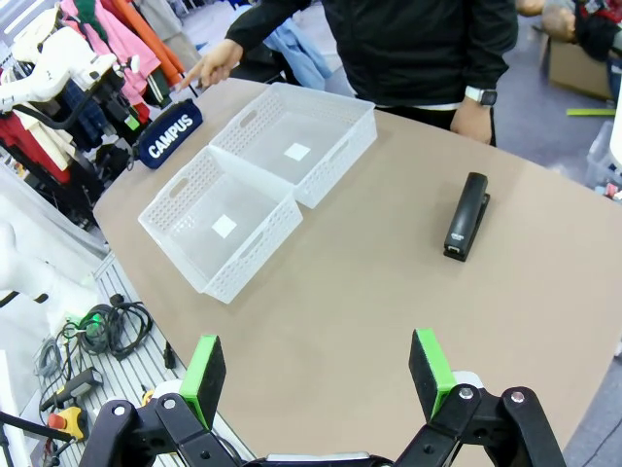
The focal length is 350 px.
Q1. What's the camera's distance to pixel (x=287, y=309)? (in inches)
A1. I'd say 20.3 in.

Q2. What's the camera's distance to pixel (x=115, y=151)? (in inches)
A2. I'd say 126.7 in.

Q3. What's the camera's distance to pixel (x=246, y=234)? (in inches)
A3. I'd say 24.6 in.

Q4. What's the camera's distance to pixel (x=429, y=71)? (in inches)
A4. I'd say 24.4 in.

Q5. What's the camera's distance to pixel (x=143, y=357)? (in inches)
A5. I'd say 29.2 in.

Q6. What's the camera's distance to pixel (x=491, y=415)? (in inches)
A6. I'd say 3.6 in.

